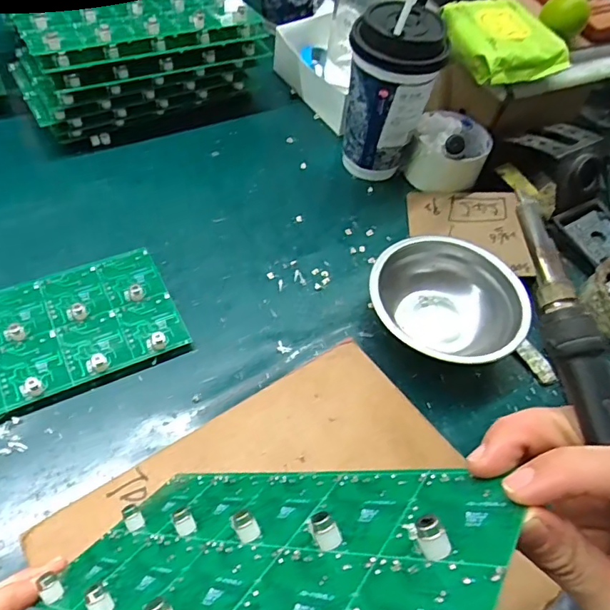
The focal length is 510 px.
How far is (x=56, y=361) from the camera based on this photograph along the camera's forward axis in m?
0.382

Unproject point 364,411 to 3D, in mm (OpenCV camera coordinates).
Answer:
(44, 78, 373)

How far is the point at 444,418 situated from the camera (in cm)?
40.3

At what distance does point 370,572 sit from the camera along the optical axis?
0.172 meters

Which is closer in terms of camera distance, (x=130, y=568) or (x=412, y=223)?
(x=130, y=568)

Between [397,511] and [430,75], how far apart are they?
39.9cm

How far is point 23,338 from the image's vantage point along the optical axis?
389mm

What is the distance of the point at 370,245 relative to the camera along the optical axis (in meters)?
0.506

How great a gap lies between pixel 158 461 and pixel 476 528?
0.753ft

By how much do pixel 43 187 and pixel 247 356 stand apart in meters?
0.279

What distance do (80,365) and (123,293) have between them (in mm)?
71

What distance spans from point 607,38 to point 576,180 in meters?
0.190

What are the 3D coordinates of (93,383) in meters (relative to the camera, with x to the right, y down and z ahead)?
(-0.159, 0.059, 0.385)

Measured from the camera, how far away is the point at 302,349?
16.59 inches

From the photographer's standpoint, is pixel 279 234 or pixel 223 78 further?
pixel 223 78

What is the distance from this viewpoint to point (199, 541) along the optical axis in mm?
238

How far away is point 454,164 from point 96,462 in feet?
1.449

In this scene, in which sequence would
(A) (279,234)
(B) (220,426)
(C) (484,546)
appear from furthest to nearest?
1. (A) (279,234)
2. (B) (220,426)
3. (C) (484,546)

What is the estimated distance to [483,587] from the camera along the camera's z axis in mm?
146

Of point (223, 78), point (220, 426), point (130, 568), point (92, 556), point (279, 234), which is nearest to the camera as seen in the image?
point (130, 568)

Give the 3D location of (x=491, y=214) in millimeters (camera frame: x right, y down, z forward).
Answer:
(192, -93, 537)

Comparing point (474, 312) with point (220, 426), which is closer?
point (220, 426)

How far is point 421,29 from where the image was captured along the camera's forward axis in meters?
0.467
